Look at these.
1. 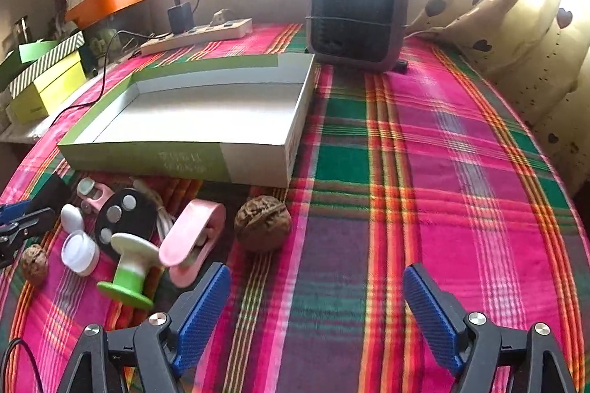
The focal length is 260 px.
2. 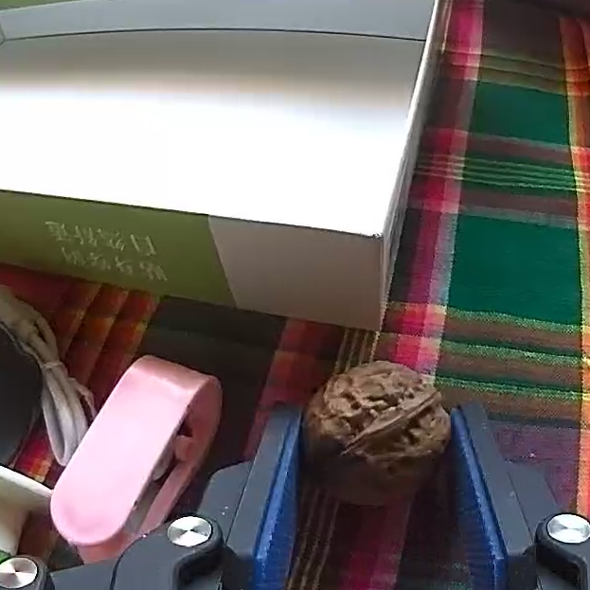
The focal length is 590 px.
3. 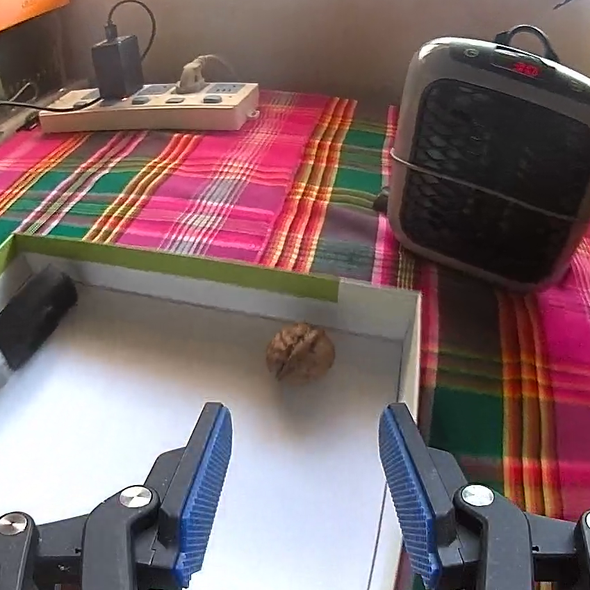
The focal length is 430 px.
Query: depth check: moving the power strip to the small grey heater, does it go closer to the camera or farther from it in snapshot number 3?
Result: Closer.
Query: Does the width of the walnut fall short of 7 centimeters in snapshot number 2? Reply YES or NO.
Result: YES.
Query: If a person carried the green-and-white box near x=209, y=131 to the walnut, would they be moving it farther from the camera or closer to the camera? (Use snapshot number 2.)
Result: Closer.
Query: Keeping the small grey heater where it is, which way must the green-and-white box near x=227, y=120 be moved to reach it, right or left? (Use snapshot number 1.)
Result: Right.
